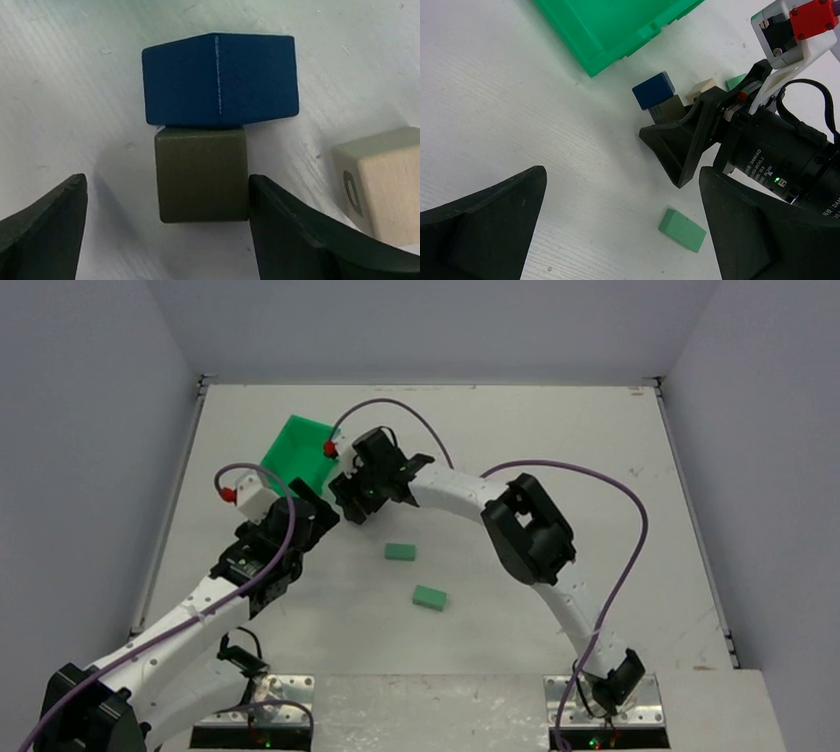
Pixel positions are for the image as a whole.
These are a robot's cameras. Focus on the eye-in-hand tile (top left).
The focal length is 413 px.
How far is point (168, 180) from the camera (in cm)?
13.4
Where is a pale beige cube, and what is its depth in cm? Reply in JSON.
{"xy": [405, 184], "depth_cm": 12.5}
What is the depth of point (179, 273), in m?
0.163
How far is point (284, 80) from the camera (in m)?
0.147
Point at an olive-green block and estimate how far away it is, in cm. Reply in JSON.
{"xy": [202, 172], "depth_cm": 13.1}
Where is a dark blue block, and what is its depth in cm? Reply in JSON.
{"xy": [217, 80], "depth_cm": 13.1}
